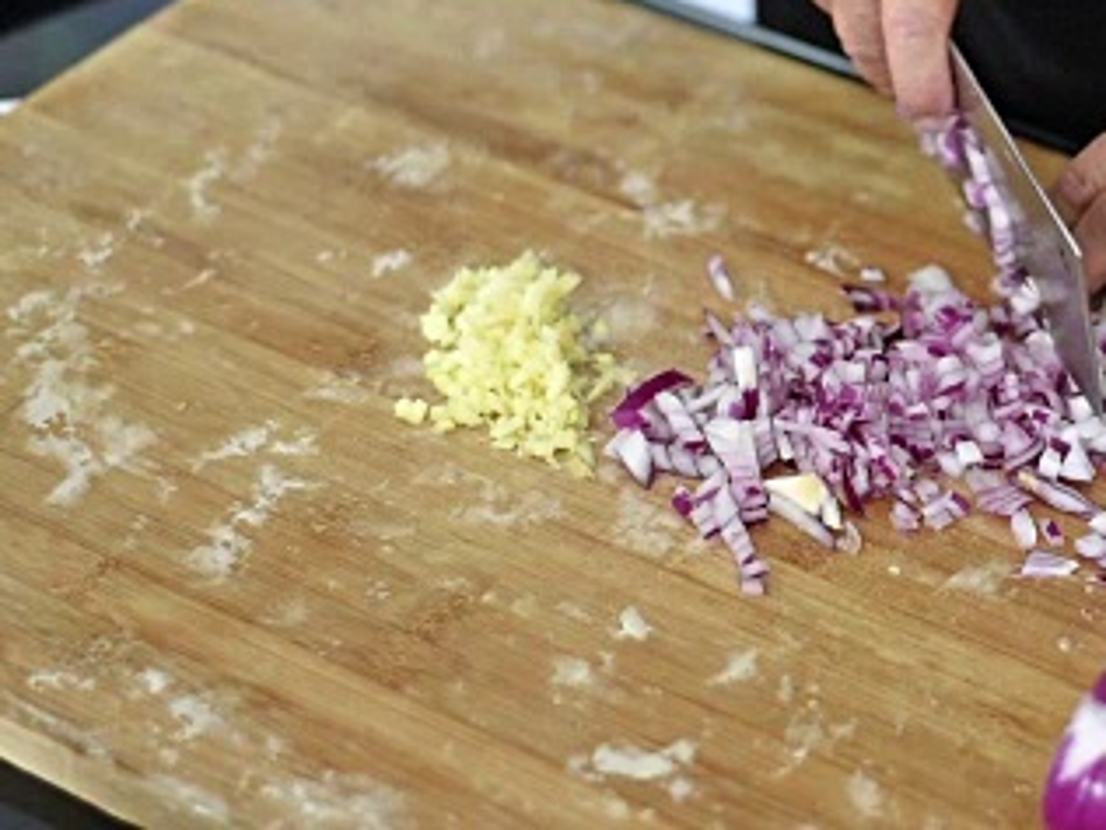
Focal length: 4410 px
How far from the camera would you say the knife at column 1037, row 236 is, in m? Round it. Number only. 1.34
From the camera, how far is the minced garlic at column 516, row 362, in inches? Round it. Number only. 52
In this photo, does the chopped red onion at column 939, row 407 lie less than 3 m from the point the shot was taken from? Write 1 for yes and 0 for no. 1
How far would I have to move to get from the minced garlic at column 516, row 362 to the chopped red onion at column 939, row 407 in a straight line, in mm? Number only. 127
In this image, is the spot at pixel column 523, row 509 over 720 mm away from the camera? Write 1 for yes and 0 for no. 1
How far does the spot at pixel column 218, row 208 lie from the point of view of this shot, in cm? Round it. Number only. 138
